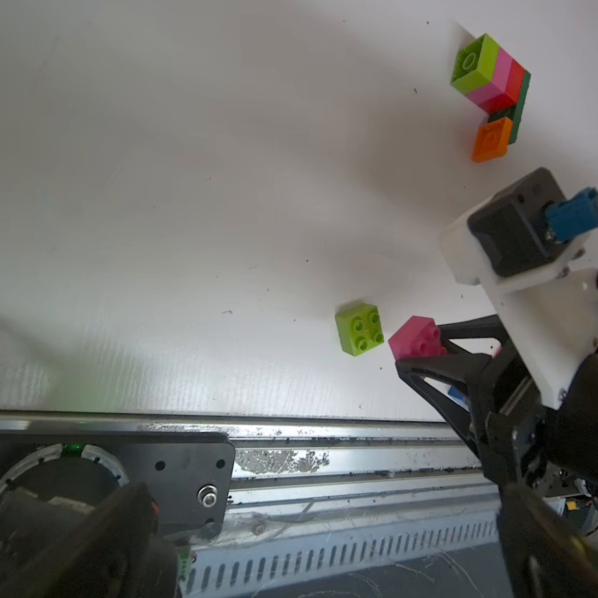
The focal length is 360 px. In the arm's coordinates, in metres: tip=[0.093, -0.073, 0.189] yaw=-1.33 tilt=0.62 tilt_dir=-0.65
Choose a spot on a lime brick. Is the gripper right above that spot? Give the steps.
Lime brick: pixel (359, 329)
Going straight down, the gripper lands at: (198, 354)
Offset right in the picture ≈ 0.122 m
Offset up in the picture ≈ 0.010 m
Picture right, in the arm's axes = (cos(yaw), sin(yaw)) = (cos(-1.33), sin(-1.33)) = (0.238, -0.971)
Picture up, in the arm's axes = (-sin(yaw), cos(yaw)) = (0.971, 0.238)
Move = offset right * picture right + offset up * picture up = 0.122 * (0.238, -0.971) + 0.010 * (0.971, 0.238) = (0.039, -0.116) m
Goal = tip + move = (0.093, -0.073) + (0.039, -0.116) = (0.132, -0.189) m
Distance to move = sqrt(0.039^2 + (-0.116)^2) = 0.122 m
Lined up (within 0.02 m)? 0.122 >= 0.02, so no
